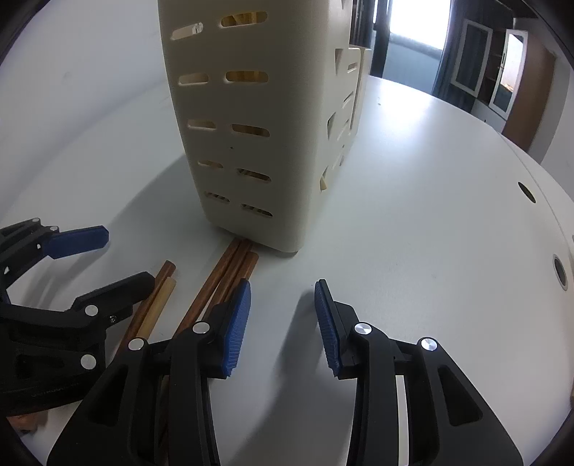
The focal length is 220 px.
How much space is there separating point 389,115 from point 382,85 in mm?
248

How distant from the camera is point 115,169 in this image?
190 mm

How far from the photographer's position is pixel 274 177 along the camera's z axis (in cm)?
9.3

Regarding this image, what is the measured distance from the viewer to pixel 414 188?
17.8 cm

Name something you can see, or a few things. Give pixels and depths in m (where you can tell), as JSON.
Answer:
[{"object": "white round tabletop", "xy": [413, 223], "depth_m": 0.150}, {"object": "pale light-wood chopstick", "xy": [160, 305]}, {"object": "separate brown chopstick", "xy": [160, 285]}]

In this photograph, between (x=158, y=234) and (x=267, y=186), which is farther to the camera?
(x=158, y=234)

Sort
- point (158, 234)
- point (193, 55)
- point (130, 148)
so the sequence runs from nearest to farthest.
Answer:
point (193, 55) → point (158, 234) → point (130, 148)

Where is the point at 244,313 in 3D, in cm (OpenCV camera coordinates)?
(-2.0, 3.7, 9.7)

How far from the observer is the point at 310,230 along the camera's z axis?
0.14 meters

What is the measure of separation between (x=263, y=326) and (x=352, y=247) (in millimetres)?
72

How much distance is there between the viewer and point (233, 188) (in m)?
0.11

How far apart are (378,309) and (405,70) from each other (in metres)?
3.28

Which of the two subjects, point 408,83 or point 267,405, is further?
point 408,83

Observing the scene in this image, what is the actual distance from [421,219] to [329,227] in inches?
3.09

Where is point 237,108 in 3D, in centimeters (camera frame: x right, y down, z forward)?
(-1.8, -4.6, 7.2)

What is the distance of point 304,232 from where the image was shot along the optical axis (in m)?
0.12

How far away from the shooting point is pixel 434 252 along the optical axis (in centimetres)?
13.3

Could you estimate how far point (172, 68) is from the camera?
6.2 centimetres
